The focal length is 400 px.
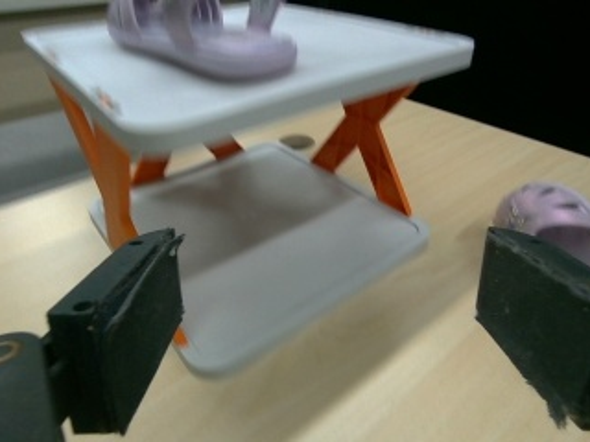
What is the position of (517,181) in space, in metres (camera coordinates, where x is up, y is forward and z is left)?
(0.045, 0.449, -0.252)

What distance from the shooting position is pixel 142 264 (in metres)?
0.081

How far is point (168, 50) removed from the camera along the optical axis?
0.236 m

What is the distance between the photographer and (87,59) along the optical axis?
0.829ft

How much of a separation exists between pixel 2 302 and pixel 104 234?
0.090m

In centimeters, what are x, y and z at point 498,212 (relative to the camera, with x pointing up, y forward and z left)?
(0.7, 34.2, -17.5)

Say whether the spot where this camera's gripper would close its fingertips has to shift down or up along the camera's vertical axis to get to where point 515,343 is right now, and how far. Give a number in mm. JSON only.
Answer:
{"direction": "down", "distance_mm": 19}

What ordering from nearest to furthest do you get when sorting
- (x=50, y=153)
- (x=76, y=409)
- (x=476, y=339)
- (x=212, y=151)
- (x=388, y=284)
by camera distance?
(x=76, y=409) → (x=476, y=339) → (x=388, y=284) → (x=212, y=151) → (x=50, y=153)

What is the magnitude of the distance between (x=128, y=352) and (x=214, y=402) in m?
0.191

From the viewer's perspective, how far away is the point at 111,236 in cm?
31.5

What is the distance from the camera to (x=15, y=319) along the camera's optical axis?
0.289 m

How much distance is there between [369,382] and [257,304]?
95 mm

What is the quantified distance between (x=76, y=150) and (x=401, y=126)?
6.379 ft

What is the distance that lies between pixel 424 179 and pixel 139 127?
359 millimetres

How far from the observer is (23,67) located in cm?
137.5

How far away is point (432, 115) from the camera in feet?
1.978

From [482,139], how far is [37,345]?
0.572 metres

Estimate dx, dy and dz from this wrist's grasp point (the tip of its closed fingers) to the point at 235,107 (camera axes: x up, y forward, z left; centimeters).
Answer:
(5.7, 6.3, 3.7)

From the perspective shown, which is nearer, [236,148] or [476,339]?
[476,339]

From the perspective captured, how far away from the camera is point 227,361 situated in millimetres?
255

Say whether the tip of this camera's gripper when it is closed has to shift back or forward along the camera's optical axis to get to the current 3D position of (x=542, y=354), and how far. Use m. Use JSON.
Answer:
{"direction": "back", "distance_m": 0.037}

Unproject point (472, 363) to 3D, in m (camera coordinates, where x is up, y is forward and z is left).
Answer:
(-0.094, 0.262, -0.118)

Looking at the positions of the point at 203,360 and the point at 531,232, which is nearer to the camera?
the point at 203,360

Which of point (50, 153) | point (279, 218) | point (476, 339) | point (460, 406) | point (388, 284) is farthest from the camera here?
point (50, 153)

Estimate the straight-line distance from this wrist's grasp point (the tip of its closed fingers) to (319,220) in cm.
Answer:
26.3

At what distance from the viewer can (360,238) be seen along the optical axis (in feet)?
1.162

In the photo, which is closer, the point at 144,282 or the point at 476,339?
the point at 144,282
